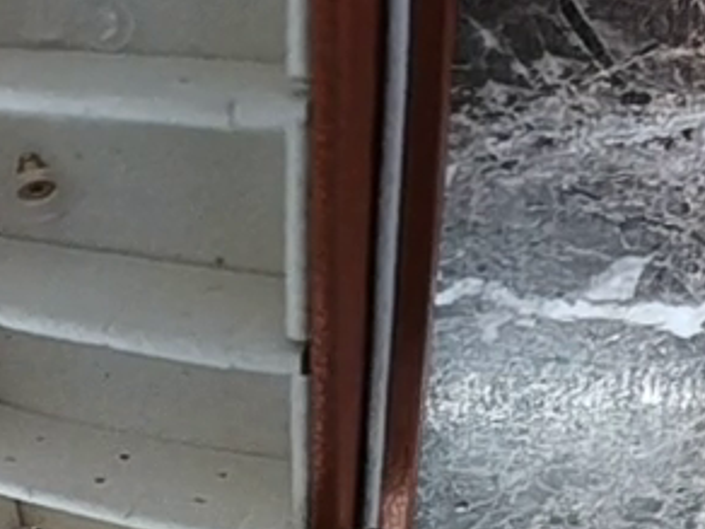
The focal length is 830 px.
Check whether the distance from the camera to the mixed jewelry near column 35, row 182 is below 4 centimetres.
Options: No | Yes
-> No
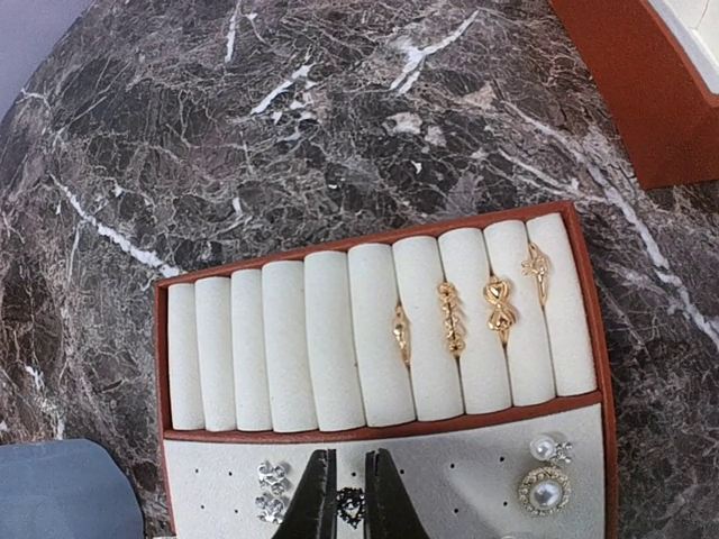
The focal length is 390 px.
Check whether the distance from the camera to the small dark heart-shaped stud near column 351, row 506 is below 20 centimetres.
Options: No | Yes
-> Yes
